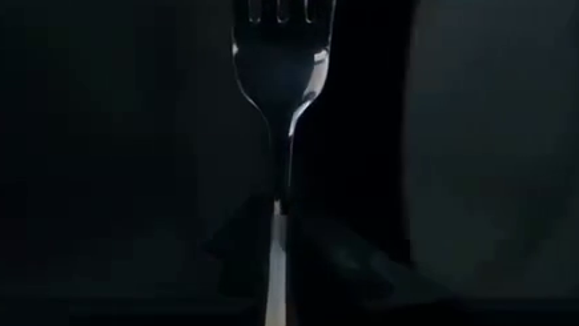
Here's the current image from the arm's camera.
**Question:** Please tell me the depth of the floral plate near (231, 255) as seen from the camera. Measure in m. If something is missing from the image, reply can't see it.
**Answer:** can't see it

**Question:** Is there a fork in view?
**Answer:** yes

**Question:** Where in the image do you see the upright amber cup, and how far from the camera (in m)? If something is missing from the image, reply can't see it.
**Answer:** can't see it

